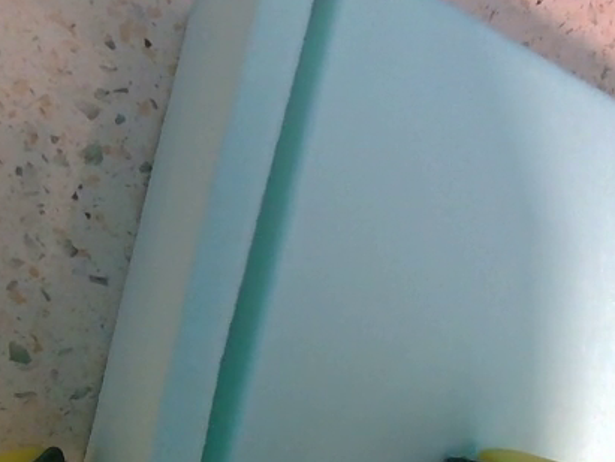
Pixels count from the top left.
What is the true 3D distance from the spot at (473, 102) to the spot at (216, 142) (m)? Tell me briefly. Estimated: 0.040 metres.
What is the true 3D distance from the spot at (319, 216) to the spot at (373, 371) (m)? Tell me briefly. Estimated: 0.024 metres.
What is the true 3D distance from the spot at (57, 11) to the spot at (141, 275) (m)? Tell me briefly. Estimated: 0.044 metres.
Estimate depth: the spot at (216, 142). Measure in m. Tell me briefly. Looks like 0.072 metres.
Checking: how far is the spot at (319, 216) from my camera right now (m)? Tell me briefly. Roughly 0.077 metres.
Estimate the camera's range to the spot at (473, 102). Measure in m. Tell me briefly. Roughly 0.088 metres.
